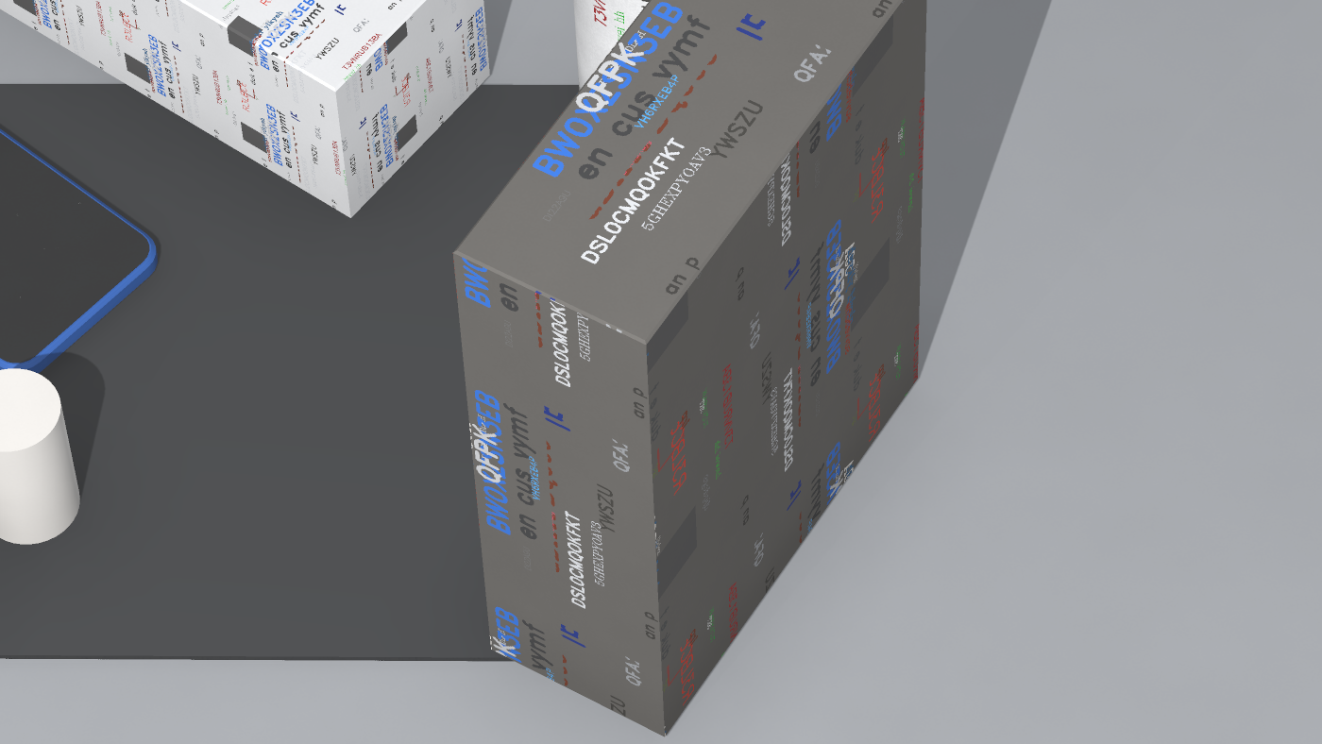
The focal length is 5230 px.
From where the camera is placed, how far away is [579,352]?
150.5 cm

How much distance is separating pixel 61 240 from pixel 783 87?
334 mm

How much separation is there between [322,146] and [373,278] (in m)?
0.048

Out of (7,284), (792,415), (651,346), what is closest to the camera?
(651,346)

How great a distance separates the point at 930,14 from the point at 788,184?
0.307 meters

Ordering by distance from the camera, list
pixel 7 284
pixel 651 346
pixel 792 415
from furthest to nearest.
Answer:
pixel 7 284, pixel 792 415, pixel 651 346

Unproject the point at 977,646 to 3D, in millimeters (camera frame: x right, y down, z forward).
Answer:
(101, 88, 1673)

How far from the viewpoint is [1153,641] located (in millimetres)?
1673

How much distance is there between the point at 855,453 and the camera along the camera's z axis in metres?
1.705

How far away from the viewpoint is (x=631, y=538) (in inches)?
61.79

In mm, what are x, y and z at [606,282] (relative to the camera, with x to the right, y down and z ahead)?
(-15, -25, 1494)

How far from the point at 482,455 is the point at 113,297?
220 millimetres

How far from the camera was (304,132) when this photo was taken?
69.08 inches

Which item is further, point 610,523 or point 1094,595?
point 1094,595

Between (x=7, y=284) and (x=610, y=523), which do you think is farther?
(x=7, y=284)

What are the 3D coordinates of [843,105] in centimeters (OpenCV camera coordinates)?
(5.4, -7.9, 154.6)

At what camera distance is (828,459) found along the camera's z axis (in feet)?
5.518

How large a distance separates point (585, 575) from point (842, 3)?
0.639 feet

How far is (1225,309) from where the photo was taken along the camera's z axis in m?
1.749

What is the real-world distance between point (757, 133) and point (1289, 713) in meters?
0.279

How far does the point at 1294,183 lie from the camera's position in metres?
1.779

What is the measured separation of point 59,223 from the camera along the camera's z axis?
5.804ft

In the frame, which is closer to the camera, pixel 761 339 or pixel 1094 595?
pixel 761 339
